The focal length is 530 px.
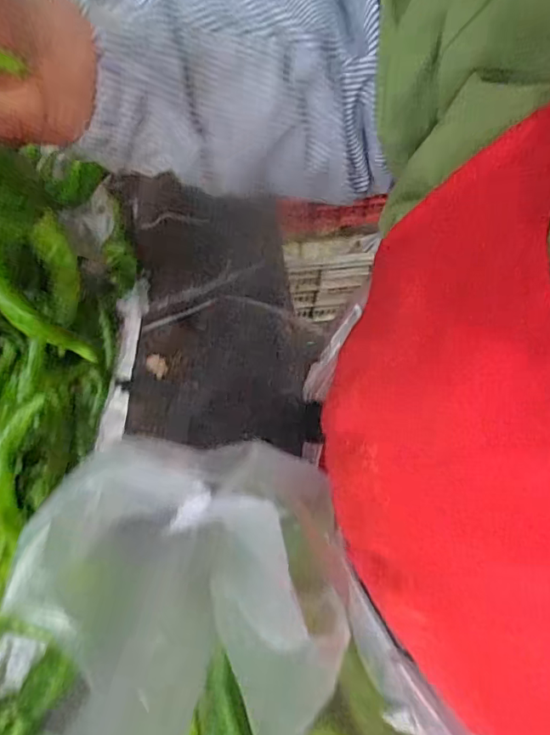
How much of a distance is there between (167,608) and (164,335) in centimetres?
30.3

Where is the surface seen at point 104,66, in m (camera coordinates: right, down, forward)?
(-0.072, -0.128, 0.219)

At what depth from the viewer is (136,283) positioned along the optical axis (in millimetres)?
529

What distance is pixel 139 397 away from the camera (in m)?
0.51

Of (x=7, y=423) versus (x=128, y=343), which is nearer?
(x=7, y=423)

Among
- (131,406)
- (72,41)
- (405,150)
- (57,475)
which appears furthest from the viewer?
(131,406)

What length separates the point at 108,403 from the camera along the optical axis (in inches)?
19.60

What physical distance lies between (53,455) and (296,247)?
28.2cm

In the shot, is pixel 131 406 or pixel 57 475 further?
pixel 131 406

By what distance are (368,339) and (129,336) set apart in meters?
0.31

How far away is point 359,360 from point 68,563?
0.17m

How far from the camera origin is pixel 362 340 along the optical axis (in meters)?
0.29

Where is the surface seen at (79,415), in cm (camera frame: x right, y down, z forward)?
(-16.6, 3.9, 46.6)

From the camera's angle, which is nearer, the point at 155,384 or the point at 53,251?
the point at 53,251

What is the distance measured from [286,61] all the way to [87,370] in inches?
12.25

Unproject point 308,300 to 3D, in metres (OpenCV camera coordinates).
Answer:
(0.033, -0.068, 0.523)

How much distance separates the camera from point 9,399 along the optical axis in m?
0.39

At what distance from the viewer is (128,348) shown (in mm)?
527

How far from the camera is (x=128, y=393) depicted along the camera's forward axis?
51.1 centimetres

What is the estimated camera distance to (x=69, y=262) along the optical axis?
1.481 feet

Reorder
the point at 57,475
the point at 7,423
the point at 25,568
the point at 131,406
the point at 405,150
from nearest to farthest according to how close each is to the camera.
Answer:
the point at 25,568 → the point at 405,150 → the point at 7,423 → the point at 57,475 → the point at 131,406

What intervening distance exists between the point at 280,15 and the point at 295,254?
277mm

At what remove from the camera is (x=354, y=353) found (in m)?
0.30
